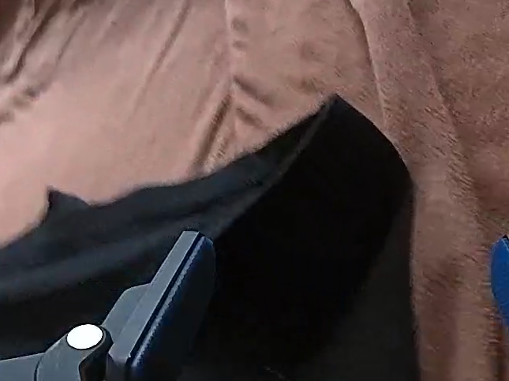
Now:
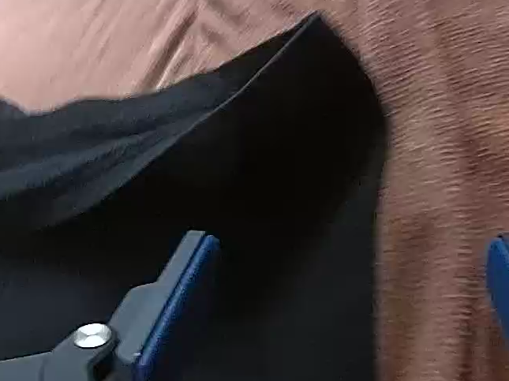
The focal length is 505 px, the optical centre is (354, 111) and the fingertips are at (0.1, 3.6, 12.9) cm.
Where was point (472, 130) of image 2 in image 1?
[485, 177]
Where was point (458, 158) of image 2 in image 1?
[475, 203]
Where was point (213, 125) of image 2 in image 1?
[262, 202]
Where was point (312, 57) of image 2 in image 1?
[338, 134]
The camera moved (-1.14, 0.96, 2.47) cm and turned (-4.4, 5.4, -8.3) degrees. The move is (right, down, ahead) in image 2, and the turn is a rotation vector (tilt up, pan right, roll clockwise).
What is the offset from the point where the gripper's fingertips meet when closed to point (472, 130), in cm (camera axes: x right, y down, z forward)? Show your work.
Same point in image 1: (485, 177)
Lens distortion: small
Without the rotation = (485, 177) rotated by (4.4, -5.4, 8.3) degrees = (427, 151)
Disparity in x = 427 - 472 = -45 px
Pixels from centre = 427 - 354 = 73 px
Depth = (focal length × move right - pixels from centre × move ahead) / disparity = (505 × (-1.14) - 73 × 2.47) / (-45) = (-575.7 - 180.31) / (-45) = -756.01 / (-45) = 16.8 cm
Right of the camera = (x - centre x) × depth / focal length = (472 - 354) × 16.8 / 505 = 3.9 cm
Down from the camera = (y - centre y) × depth / focal length = (130 - 111) × 16.8 / 505 = 0.6 cm
Offset = (right, down, depth) - fingertips = (3.9, 0.6, 16.8) - (0.1, 3.6, 12.9) = (3.8, -3.0, 3.9) cm
Between the fingers? no
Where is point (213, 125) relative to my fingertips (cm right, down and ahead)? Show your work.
Same point in image 1: (262, 202)
Lens distortion: too large to triangulate
Estimated depth ≈ 17.9 cm
Right of the camera ≈ -5.2 cm
Down from the camera ≈ 0.5 cm
Offset = (right, down, depth) - fingertips = (-5.2, 0.5, 17.9) - (0.1, 3.6, 12.9) = (-5.3, -3.1, 5.0) cm
Between the fingers? no
